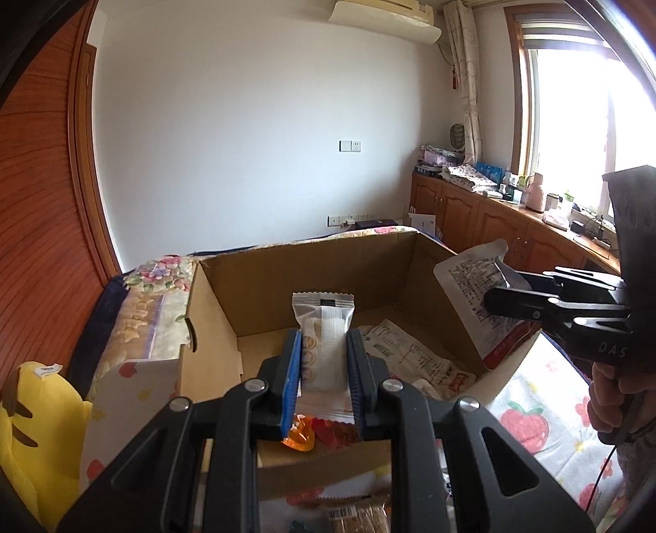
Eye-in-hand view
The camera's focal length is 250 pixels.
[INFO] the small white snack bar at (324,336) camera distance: 118 mm
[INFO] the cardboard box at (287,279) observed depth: 315 mm
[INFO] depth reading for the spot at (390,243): 345 mm
